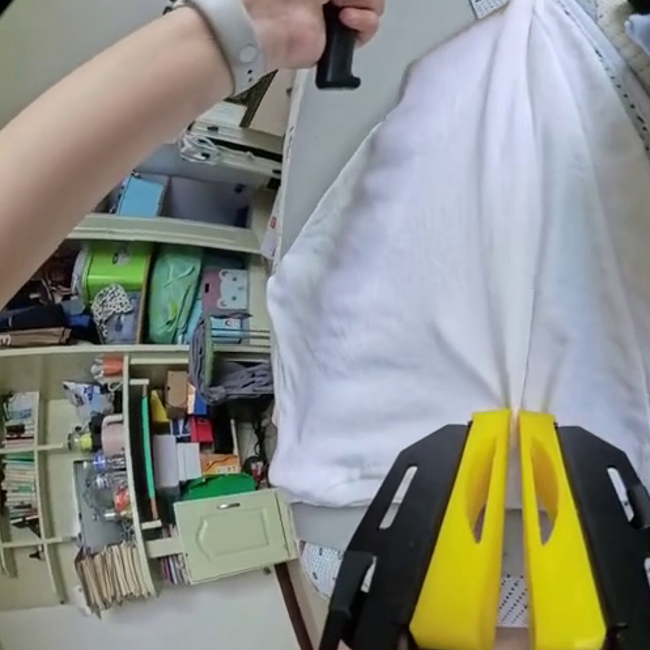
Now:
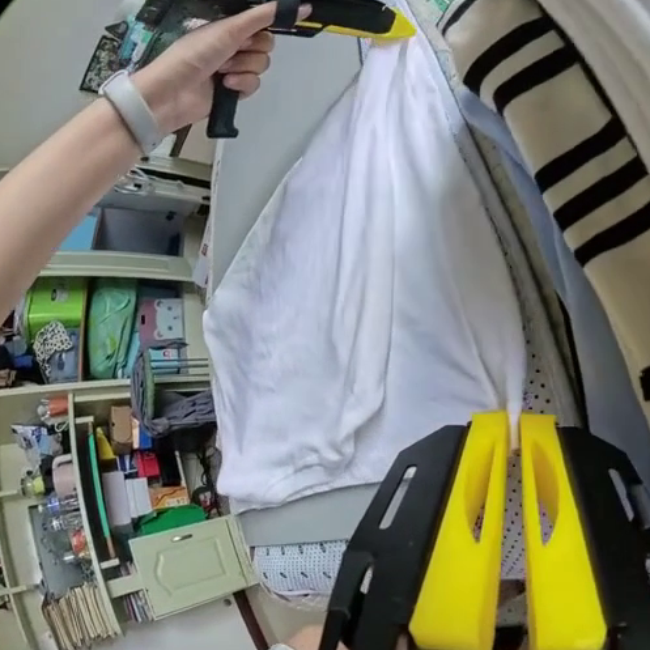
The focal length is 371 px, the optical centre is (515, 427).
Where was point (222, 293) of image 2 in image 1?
[291, 259]
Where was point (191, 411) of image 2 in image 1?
[250, 382]
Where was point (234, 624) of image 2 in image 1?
[272, 594]
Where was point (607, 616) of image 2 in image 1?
on the gripper
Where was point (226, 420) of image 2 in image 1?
[286, 399]
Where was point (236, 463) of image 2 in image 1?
[292, 452]
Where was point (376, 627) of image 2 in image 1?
on the gripper
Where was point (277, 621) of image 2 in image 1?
[316, 597]
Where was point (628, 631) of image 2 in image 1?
on the gripper
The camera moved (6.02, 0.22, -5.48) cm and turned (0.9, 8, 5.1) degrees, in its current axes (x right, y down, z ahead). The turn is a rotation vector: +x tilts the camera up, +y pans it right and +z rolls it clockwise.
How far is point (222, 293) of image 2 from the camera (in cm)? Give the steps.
In image 1: (291, 259)
Lens distortion: too large to triangulate
Depth by eye ≈ 40.6 cm
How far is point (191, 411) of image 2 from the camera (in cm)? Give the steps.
In image 1: (250, 382)
Lens distortion: too large to triangulate
Depth by eye ≈ 141.5 cm
